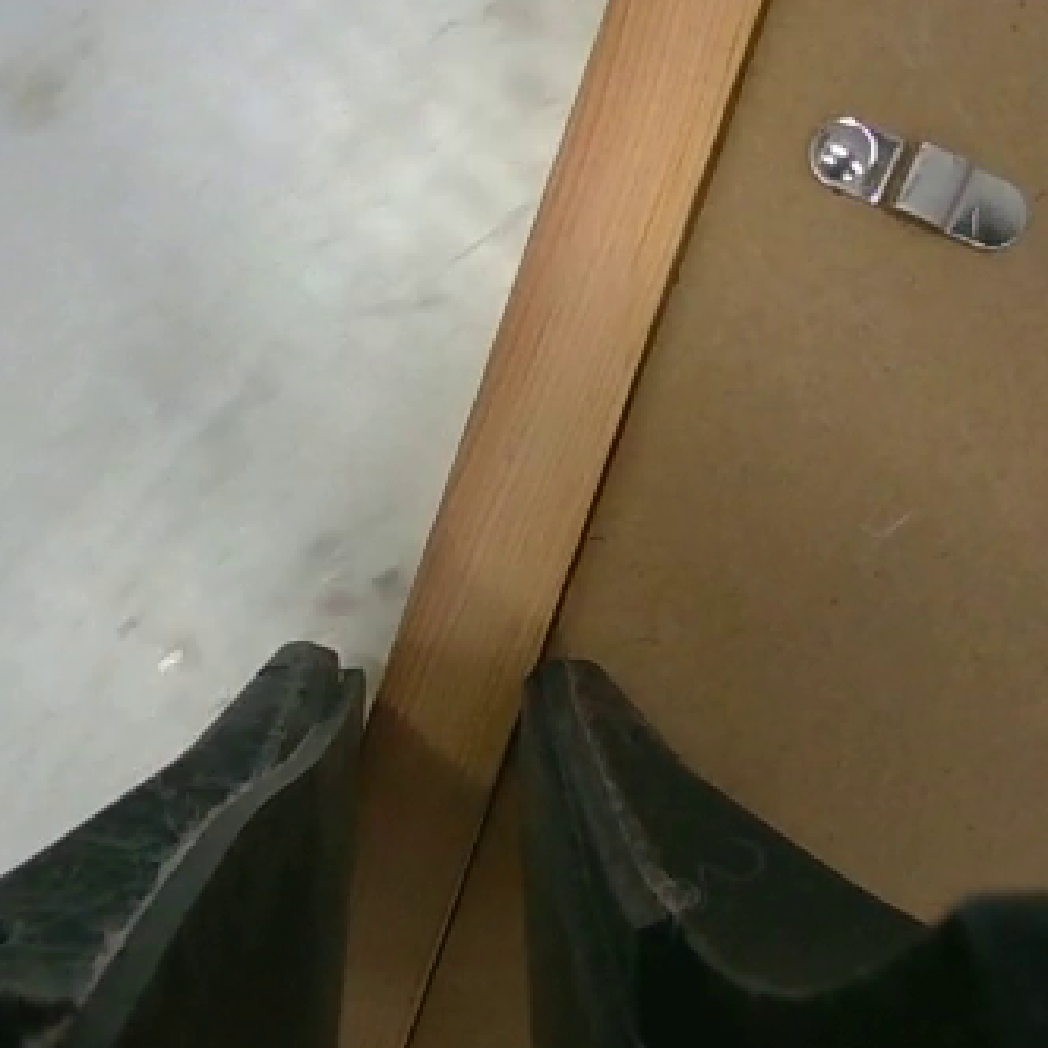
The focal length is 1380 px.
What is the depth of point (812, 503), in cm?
14.6
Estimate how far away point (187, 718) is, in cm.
16.7
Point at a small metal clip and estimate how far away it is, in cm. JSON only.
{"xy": [951, 197], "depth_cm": 14.0}
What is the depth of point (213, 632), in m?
0.166
